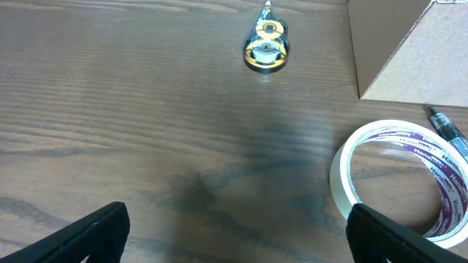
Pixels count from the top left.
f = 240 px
What is the depth value of the black pen?
A: 10.1 cm
B: 19.3 cm
C: 5.3 cm
-> B
Give the lateral move that would center the gripper on the black pen.
A: left 17.5 cm
B: right 17.5 cm
-> B
Which way should you move, and how far in each direction, so you point directly at the box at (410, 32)?
A: left 11.1 cm / down 6.3 cm
B: left 11.1 cm / up 6.3 cm
C: right 11.1 cm / down 6.3 cm
D: right 11.1 cm / up 6.3 cm
-> D
What is the remaining forward travel for the fingers to reach the box?
A: 9.2 cm
B: 19.2 cm
-> A
